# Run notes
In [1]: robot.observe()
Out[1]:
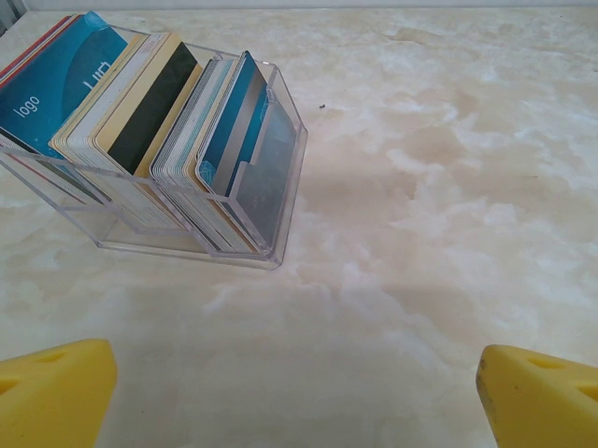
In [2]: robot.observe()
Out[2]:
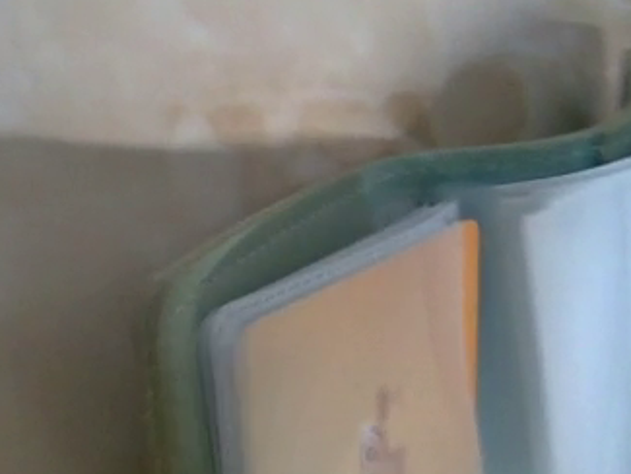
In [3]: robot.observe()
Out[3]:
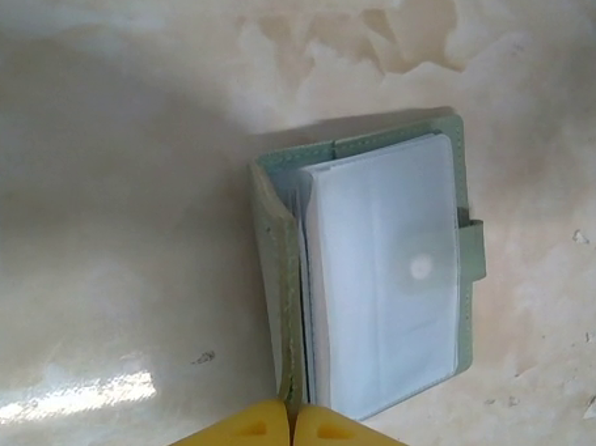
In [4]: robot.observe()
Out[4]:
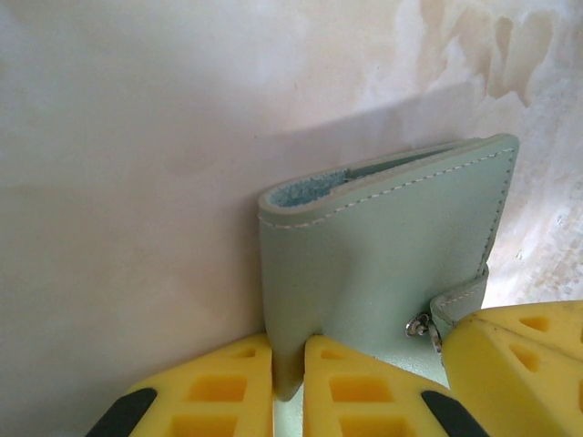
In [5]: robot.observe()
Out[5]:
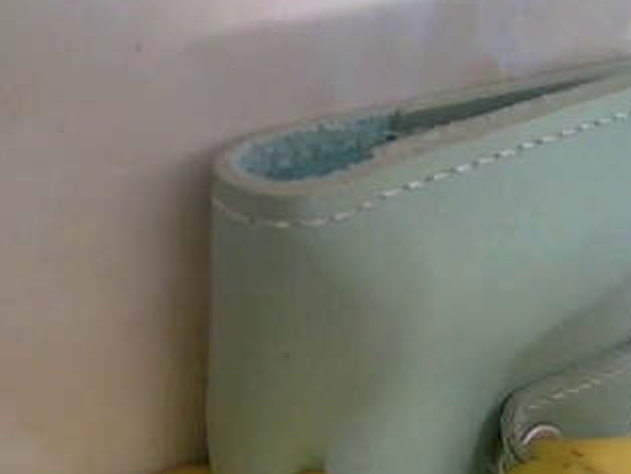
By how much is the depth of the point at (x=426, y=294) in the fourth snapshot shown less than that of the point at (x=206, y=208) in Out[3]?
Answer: 5.4 cm
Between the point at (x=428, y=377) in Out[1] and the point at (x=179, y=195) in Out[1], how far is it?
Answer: 12.4 cm
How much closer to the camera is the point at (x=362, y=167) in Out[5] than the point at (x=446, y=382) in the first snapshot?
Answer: 7.7 cm
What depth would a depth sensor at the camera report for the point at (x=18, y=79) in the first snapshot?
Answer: 14.5 cm
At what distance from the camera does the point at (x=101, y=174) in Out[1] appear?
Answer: 14.6 cm
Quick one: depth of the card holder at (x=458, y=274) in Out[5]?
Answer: 8.1 cm
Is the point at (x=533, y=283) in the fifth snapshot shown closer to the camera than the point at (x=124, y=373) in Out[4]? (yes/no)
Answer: no
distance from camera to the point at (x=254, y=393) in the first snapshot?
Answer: 14.4 cm
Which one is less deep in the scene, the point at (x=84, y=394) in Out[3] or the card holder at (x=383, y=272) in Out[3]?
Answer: the point at (x=84, y=394) in Out[3]
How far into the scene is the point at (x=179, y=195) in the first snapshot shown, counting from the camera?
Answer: 14.9 cm
